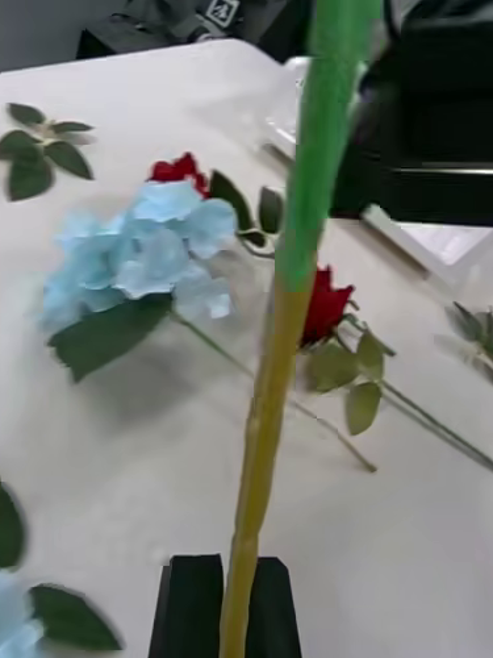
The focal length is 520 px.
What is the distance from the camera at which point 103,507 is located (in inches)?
12.52

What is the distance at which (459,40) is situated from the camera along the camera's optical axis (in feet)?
0.50

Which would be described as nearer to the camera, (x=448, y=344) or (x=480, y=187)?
(x=480, y=187)

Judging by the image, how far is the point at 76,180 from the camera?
0.51 meters

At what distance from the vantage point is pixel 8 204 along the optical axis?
44.5 cm

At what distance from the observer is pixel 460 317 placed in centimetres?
68.5

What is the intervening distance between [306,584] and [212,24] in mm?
2210

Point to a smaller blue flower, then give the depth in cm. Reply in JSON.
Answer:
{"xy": [141, 261], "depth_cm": 32.7}

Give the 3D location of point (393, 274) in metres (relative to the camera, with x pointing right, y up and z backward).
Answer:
(0.192, 0.072, -0.677)

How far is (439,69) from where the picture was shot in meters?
0.16

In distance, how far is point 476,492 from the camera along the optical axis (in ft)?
1.58

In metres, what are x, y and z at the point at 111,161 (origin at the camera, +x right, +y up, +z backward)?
(-0.149, 0.185, -0.558)

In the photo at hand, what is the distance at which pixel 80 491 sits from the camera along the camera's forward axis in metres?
0.32

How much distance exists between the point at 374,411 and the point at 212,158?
0.38m

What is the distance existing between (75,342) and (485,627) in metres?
0.36

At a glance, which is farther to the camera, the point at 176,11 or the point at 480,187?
the point at 176,11

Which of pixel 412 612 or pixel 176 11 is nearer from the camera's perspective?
pixel 412 612

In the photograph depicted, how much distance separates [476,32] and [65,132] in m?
0.49

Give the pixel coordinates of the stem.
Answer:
[262,420]
